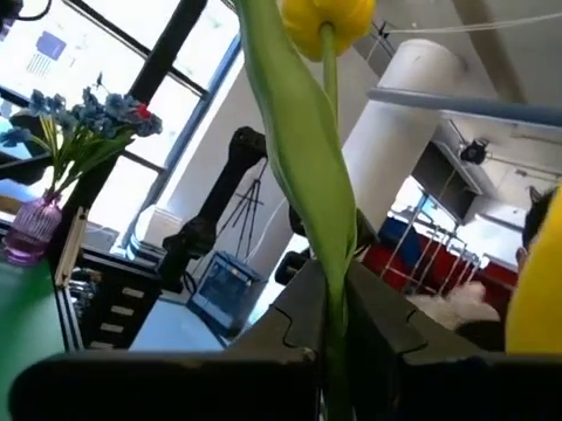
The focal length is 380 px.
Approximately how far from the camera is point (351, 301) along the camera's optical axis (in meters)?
0.082

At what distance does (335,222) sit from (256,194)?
3851 mm

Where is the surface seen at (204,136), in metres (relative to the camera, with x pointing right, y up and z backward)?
(-0.662, 0.644, -3.324)

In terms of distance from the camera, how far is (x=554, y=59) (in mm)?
2354

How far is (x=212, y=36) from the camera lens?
10.621ft

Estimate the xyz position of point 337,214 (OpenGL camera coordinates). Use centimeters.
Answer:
(1.5, -0.1, -9.7)

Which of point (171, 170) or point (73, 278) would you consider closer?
point (73, 278)

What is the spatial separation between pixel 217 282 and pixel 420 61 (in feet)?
8.175

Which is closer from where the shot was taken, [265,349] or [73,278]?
[265,349]

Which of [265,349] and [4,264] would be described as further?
[4,264]

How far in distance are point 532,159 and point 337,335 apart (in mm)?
4321

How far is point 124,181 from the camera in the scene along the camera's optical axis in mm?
3280

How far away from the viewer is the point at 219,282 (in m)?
3.342

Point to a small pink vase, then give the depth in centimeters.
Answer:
(29,228), 65.5 centimeters

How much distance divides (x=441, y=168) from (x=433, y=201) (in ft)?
1.259

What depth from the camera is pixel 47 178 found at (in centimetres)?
69.6

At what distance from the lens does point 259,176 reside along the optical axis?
12.909 ft

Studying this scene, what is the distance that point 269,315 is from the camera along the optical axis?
0.237 ft
